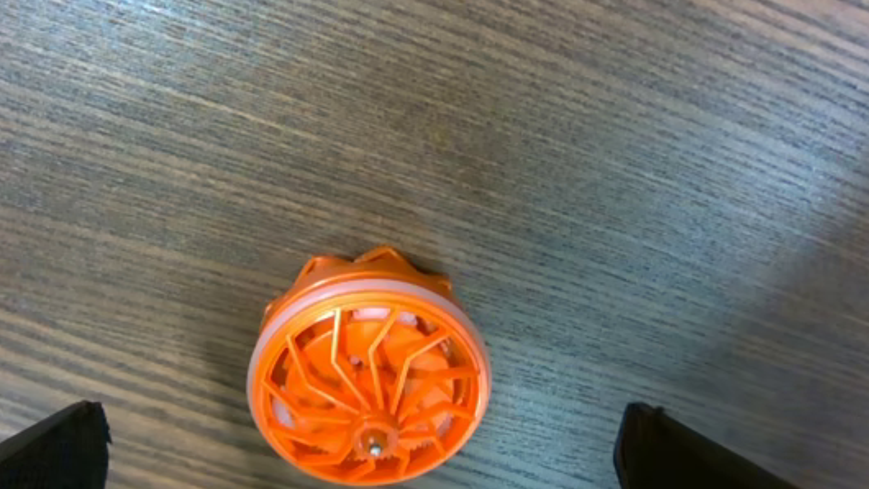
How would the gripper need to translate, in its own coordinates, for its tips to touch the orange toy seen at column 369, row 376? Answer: right 0.002 metres, up 0.001 metres, forward 0.013 metres
